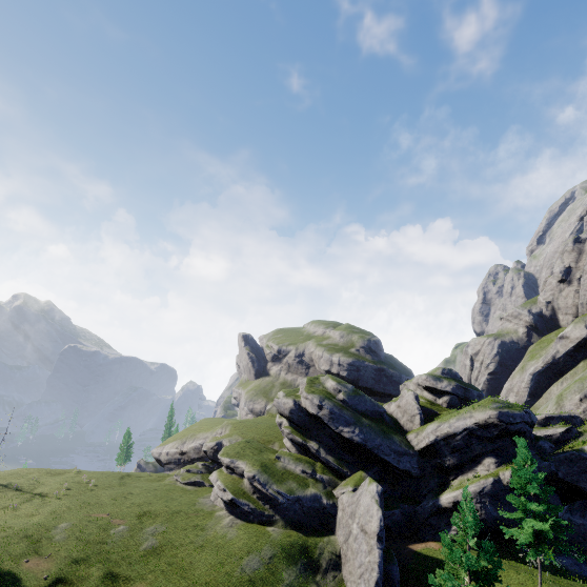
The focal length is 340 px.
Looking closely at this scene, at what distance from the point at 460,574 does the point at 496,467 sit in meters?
18.1

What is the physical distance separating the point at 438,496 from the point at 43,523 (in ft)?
120

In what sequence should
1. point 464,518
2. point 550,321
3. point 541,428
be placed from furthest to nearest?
point 550,321 → point 541,428 → point 464,518

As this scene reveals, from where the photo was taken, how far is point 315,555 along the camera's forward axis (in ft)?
96.4

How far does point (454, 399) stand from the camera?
42255 millimetres

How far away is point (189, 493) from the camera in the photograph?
3920 cm

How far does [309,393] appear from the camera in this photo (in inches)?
1577

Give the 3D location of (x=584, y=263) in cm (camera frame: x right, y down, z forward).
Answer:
(5790, -549, 6760)

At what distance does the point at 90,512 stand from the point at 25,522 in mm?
5184

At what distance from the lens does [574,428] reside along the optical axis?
116 feet

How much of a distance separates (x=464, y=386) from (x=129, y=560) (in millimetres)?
40690

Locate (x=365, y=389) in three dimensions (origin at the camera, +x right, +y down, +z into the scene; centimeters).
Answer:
(1350, 1843, 6213)

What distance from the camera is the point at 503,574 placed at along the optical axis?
25.2 metres

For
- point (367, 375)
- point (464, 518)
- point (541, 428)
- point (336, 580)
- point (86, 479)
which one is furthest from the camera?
point (367, 375)

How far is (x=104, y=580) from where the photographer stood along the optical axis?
23838mm

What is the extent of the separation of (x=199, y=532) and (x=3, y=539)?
15.2m

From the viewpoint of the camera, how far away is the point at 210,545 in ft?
95.0

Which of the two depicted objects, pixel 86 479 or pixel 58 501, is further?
pixel 86 479

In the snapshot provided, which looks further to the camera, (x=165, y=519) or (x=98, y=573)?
(x=165, y=519)

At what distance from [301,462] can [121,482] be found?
76.2ft

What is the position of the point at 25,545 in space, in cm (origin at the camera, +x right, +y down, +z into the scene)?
(-2100, 1991, 2525)

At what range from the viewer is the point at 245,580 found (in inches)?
1008
